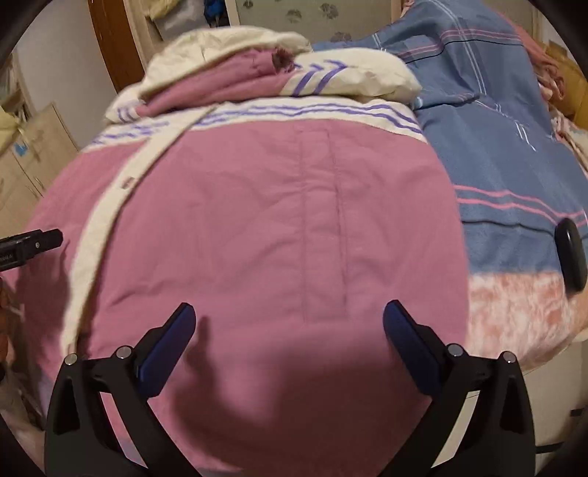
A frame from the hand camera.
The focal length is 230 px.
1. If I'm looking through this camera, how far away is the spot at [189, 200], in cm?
approximately 16.2 centimetres
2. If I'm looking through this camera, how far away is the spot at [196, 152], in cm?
approximately 19.0 centimetres
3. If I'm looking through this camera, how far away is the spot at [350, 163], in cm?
approximately 16.5 centimetres
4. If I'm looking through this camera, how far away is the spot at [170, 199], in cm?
approximately 16.5 centimetres
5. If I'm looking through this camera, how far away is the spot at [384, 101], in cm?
approximately 20.9 centimetres
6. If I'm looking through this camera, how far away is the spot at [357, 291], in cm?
approximately 11.7 centimetres
